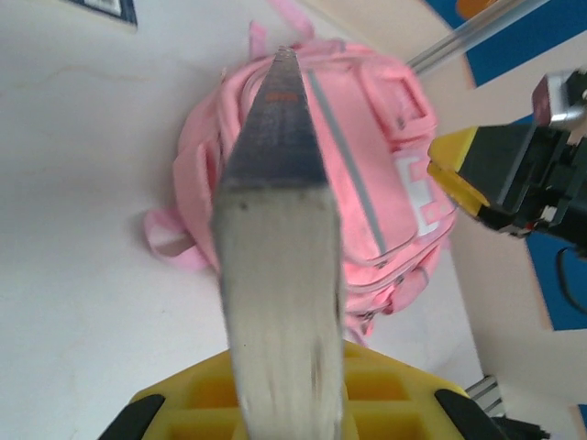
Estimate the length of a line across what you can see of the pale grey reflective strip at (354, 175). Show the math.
Actual span ≈ 20.7 cm
Opposite edges: (311, 70), (386, 251)
Apparent span = sqrt((386 - 311)^2 + (251 - 70)^2) = 196 px
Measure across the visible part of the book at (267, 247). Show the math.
Actual span ≈ 1.4 cm
Opposite edges: (217, 251), (340, 242)
Apparent span = sqrt((340 - 217)^2 + (251 - 242)^2) = 123 px
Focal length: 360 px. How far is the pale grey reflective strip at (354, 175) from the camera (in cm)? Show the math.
Distance = focal length * actual span / apparent span = 360 * 20.7 / 196 = 38.0 cm
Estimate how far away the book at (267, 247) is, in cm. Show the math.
Distance = focal length * actual span / apparent span = 360 * 1.4 / 123 = 4.1 cm
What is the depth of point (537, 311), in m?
0.688
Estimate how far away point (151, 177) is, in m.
0.343
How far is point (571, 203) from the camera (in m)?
0.245
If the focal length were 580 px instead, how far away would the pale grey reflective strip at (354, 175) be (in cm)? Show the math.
Distance = focal length * actual span / apparent span = 580 * 20.7 / 196 = 61.3 cm
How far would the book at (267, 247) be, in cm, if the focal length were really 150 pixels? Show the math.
Distance = focal length * actual span / apparent span = 150 * 1.4 / 123 = 1.7 cm
